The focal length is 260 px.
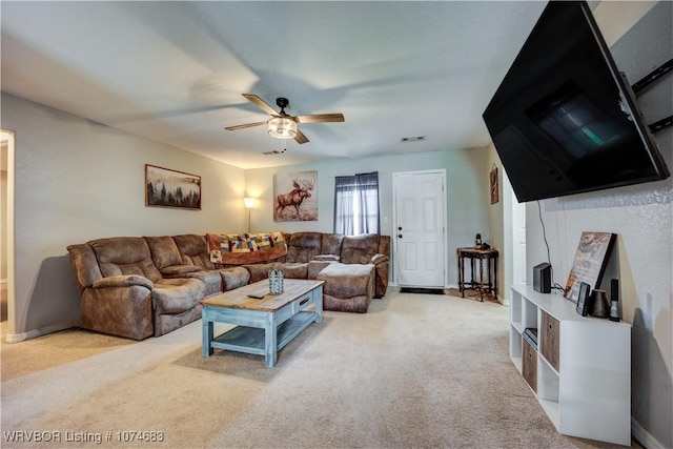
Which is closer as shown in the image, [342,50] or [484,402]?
[484,402]

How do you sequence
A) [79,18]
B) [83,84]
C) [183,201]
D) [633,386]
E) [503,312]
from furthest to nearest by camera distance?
1. [183,201]
2. [503,312]
3. [83,84]
4. [79,18]
5. [633,386]

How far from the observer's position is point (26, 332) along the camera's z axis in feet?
8.27

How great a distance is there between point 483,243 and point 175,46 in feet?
14.5

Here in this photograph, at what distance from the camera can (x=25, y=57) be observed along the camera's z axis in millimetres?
1940

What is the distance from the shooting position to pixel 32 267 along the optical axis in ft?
8.47

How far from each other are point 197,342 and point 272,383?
1.08 m

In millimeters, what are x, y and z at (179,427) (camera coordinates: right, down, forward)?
(-834, 1077, 1393)

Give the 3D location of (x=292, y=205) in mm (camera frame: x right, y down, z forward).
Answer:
(-887, -385, 5336)

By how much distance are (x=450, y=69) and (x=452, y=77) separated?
0.41ft

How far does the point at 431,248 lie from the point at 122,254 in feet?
14.4

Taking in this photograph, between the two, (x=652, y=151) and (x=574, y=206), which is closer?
(x=652, y=151)

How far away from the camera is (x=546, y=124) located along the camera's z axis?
4.78ft

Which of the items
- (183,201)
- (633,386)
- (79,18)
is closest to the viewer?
(633,386)

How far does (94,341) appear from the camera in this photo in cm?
248

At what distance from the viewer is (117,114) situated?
2.91m

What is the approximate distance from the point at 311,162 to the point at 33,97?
3.59 m

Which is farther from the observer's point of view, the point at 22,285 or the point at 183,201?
the point at 183,201

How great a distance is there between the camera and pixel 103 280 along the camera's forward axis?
8.32 feet

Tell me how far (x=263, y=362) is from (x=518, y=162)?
2.45 meters

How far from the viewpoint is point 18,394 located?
65.6 inches

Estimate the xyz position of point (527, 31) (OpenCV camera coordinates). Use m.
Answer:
(1.24, -1.26, 1.71)

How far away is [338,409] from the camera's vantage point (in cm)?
151
